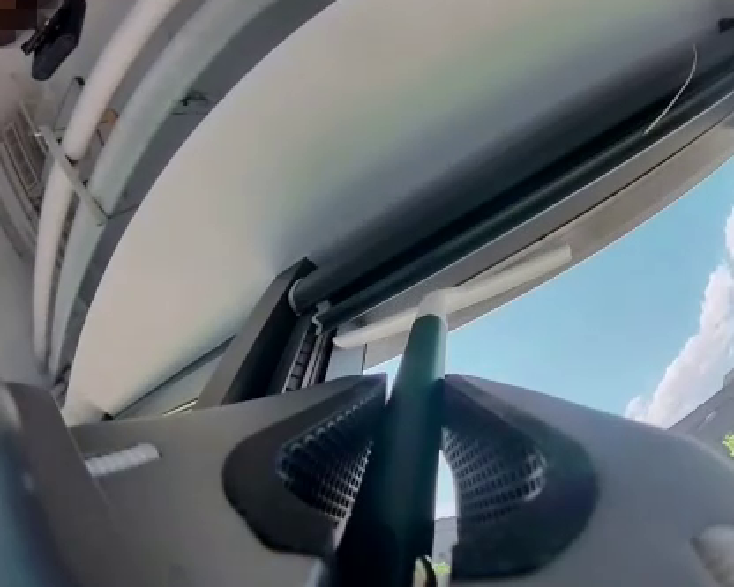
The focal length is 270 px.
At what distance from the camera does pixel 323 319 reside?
288 mm

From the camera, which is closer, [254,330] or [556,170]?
[556,170]

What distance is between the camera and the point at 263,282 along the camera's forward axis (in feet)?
1.43

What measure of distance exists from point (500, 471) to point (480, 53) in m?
0.36

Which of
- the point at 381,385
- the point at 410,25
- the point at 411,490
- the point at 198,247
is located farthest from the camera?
the point at 198,247

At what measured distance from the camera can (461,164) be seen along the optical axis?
28.7 centimetres

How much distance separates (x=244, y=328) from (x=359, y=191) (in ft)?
0.72

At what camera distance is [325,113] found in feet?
0.90

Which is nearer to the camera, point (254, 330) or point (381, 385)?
point (381, 385)

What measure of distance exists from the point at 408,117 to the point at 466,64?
0.304 feet

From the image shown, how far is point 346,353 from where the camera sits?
11.45 inches

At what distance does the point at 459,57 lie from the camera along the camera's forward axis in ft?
0.70

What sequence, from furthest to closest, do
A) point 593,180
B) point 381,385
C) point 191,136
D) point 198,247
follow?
point 198,247, point 191,136, point 593,180, point 381,385

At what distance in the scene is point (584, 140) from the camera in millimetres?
160

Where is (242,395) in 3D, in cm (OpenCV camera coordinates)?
(-10.6, 8.7, 22.2)

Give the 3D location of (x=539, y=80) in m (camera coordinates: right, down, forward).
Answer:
(0.194, -0.248, 0.207)

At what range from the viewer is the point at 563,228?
239 millimetres

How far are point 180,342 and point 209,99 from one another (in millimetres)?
562

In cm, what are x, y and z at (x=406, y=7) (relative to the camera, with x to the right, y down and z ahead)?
(2.7, -30.5, 18.9)

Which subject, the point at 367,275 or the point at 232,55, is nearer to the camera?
the point at 367,275

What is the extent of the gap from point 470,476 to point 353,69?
359mm

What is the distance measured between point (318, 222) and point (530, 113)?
1.020 feet

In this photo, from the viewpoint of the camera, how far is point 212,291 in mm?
464
